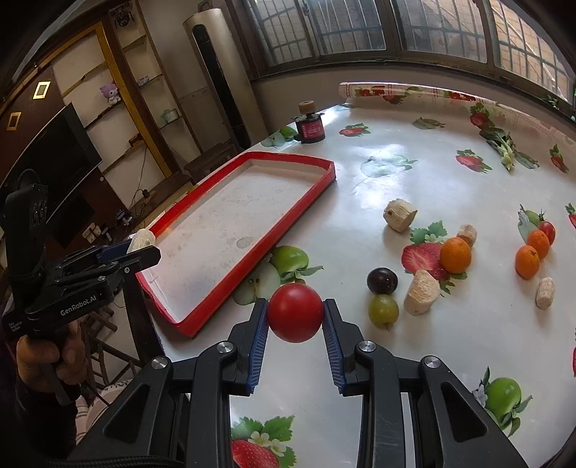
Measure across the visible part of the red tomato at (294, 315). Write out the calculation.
Physical size ~ 3.0 cm
Opposite edges: (289, 342), (301, 284)
Apparent size = sqrt((301 - 289)**2 + (342 - 284)**2) = 59 px
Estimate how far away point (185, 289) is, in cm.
24.8
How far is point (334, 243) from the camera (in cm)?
24.5
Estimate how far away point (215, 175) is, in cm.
37.7
